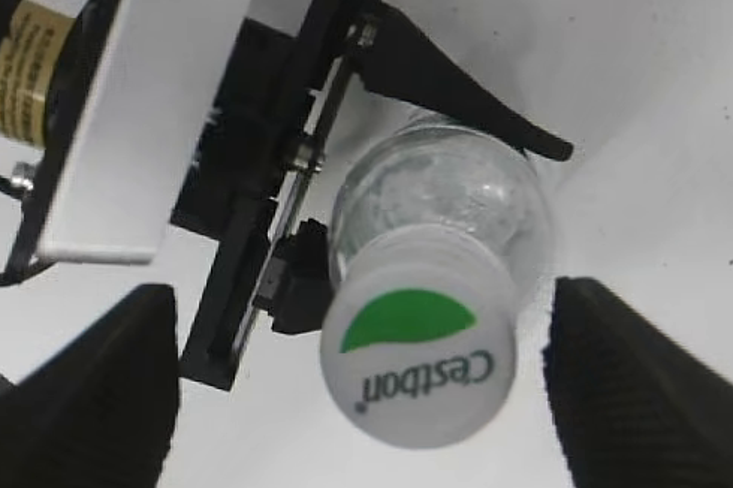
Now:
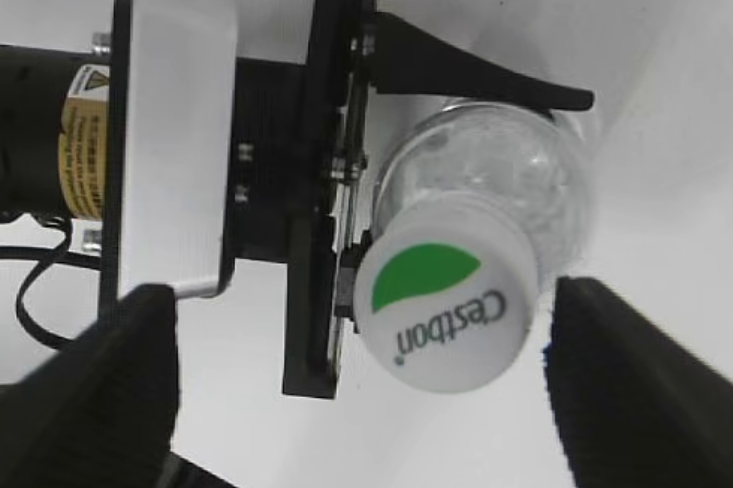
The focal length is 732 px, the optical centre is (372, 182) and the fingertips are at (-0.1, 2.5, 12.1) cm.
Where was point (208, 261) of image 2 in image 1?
[151, 229]
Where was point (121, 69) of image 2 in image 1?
out of view
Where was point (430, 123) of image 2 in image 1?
[412, 138]
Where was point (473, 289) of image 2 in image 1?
[461, 346]
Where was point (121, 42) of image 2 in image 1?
out of view
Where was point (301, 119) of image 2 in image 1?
[277, 94]
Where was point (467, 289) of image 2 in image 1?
[455, 345]
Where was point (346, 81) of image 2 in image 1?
[329, 65]
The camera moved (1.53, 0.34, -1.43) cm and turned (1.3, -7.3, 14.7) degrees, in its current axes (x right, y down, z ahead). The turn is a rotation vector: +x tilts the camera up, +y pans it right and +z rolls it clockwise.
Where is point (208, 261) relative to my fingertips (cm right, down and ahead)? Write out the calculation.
Match in image 1: (151, 229)
Lens distortion: small
Corrected for the turn = (151, 229) rotated by (-1.3, 7.3, -14.7) degrees = (269, 285)
Disparity in x = 269 - 208 = 61 px
Pixels from centre = 269 - 372 = -103 px
Depth = (focal length * move right - pixels from centre * move ahead) / disparity = (732 * 1.53 - (-103) * (-1.43)) / 61 = (1119.96 - 147.29) / 61 = 972.67 / 61 = 15.9 cm
Right of the camera = (x - centre x) * depth / focal length = (208 - 372) * 15.9 / 732 = -3.6 cm
Down from the camera = (y - centre y) * depth / focal length = (261 - 182) * 15.9 / 732 = 1.7 cm
Offset = (right, down, depth) - fingertips = (-3.6, 1.7, 15.9) - (-0.1, 2.5, 12.1) = (-3.5, -0.8, 3.8) cm
If I closed now, would that point be between the fingertips? no
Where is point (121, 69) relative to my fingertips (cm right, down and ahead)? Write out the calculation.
Match in image 1: out of view, so can't triangulate
Depth by eye ≈ 14.6 cm
Right of the camera = (x - centre x) * depth / focal length = (121 - 372) * 14.6 / 732 = -5.0 cm
Down from the camera = (y - centre y) * depth / focal length = (69 - 182) * 14.6 / 732 = -2.3 cm
Offset = (right, down, depth) - fingertips = (-5.0, -2.3, 14.6) - (-0.1, 2.5, 12.1) = (-4.9, -4.8, 2.5) cm
If I closed now, would that point be between the fingertips? no
